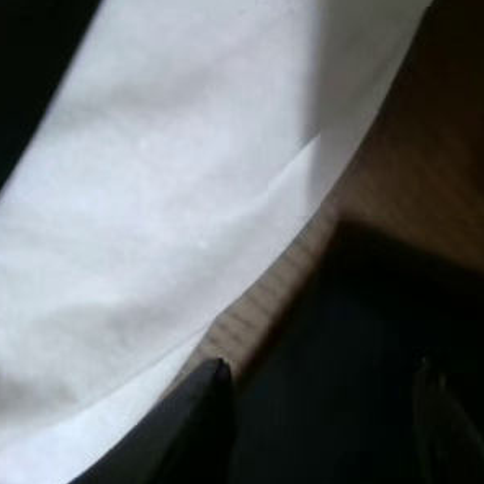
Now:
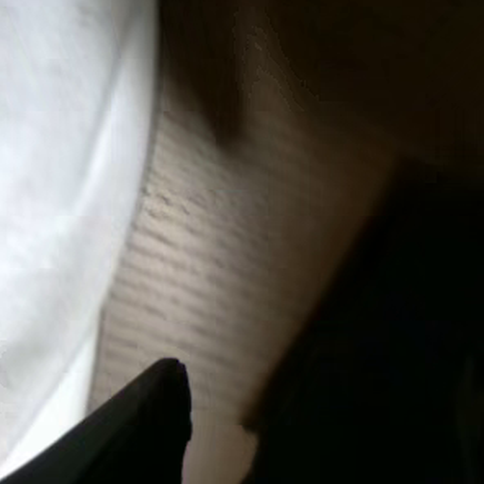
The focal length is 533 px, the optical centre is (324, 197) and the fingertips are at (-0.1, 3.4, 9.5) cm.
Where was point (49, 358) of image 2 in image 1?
[171, 329]
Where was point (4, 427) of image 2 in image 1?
[103, 378]
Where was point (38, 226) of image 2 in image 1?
[215, 209]
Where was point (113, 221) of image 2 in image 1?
[282, 227]
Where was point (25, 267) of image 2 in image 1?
[185, 240]
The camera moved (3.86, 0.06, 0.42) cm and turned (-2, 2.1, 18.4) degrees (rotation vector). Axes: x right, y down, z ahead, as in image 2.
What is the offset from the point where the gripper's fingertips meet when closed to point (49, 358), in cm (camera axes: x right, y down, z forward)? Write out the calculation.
Same point in image 1: (171, 329)
Lens distortion: small
Without the rotation = (171, 329) rotated by (2, -2.1, -18.4) degrees = (198, 355)
Disparity in x = 198 - 49 = 149 px
Pixels from centre = 198 - 324 = -126 px
Depth = (focal length * move right - pixels from centre * move ahead) / disparity = (533 * 3.86 - (-126) * 0.42) / 149 = (2057.38 - (-52.92)) / 149 = 2110.3 / 149 = 14.2 cm
Right of the camera = (x - centre x) * depth / focal length = (49 - 324) * 14.2 / 533 = -7.3 cm
Down from the camera = (y - centre y) * depth / focal length = (358 - 197) * 14.2 / 533 = 4.3 cm
Offset = (right, down, depth) - fingertips = (-7.3, 4.3, 14.2) - (-0.1, 3.4, 9.5) = (-7.2, 0.9, 4.7) cm
Would closing now pinch that exact spot? no
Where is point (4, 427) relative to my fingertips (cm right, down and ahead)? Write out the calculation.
Same point in image 1: (103, 378)
Lens distortion: small
Without the rotation = (103, 378) rotated by (2, -2.1, -18.4) degrees = (149, 423)
Disparity in x = 149 - 4 = 145 px
Pixels from centre = 149 - 324 = -175 px
Depth = (focal length * move right - pixels from centre * move ahead) / disparity = (533 * 3.86 - (-175) * 0.42) / 145 = (2057.38 - (-73.5)) / 145 = 2130.88 / 145 = 14.7 cm
Right of the camera ≈ -9.0 cm
Down from the camera ≈ 6.4 cm
Offset = (right, down, depth) - fingertips = (-9.0, 6.4, 14.7) - (-0.1, 3.4, 9.5) = (-8.9, 3.0, 5.2) cm
Would closing now pinch that exact spot? no
